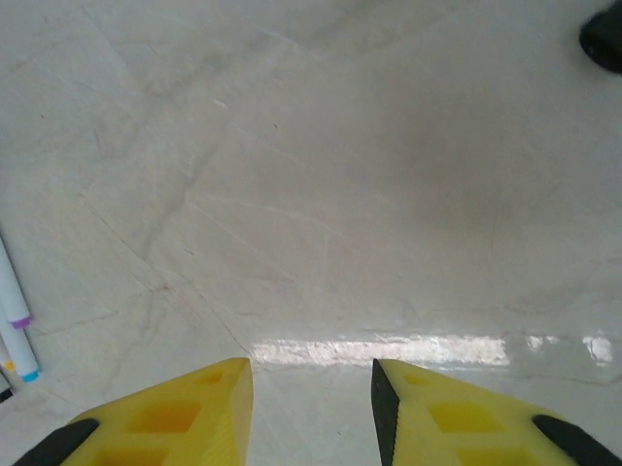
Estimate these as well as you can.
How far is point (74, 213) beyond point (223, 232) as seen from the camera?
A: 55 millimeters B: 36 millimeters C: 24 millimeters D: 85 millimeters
C
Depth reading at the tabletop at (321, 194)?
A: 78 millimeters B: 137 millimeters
B
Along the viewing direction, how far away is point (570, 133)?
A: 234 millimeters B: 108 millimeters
B
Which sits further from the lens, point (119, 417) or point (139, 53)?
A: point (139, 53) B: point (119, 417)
A
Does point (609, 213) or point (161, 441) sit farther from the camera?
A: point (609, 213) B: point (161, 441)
A
